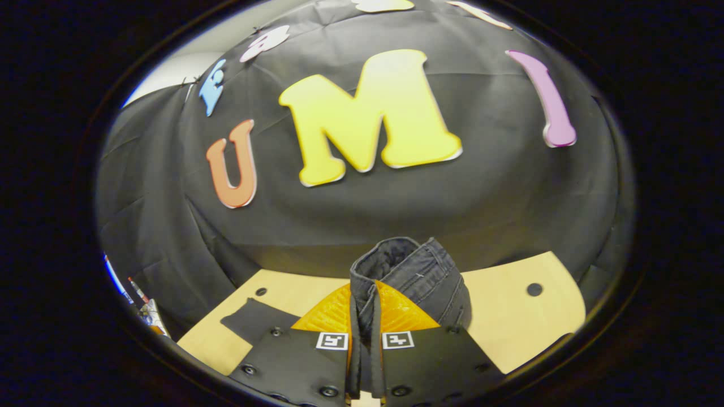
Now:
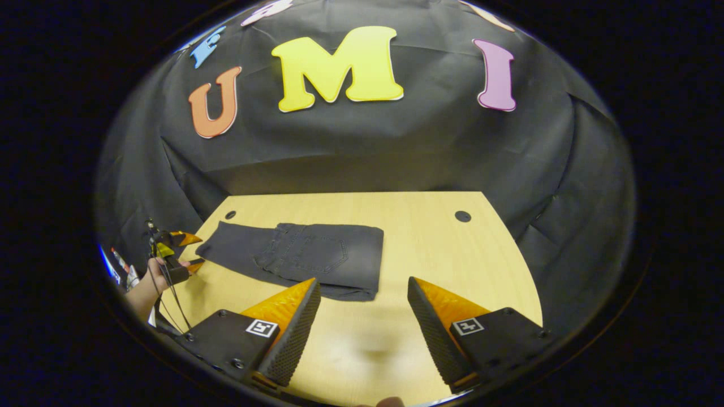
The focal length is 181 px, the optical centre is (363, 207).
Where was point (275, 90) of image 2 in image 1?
[293, 154]
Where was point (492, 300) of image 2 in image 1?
out of view
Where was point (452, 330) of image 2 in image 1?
on the gripper
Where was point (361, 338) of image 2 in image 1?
out of view
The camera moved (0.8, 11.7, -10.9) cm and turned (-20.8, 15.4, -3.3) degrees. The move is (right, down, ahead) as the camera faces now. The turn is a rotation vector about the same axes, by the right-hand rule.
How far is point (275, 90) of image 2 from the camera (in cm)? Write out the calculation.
Match in image 1: (293, 154)
Lens distortion: too large to triangulate
Estimated depth ≈ 41.2 cm
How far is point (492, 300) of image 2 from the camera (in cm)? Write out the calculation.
Match in image 1: out of view, so can't triangulate
Estimated depth ≈ 28.2 cm
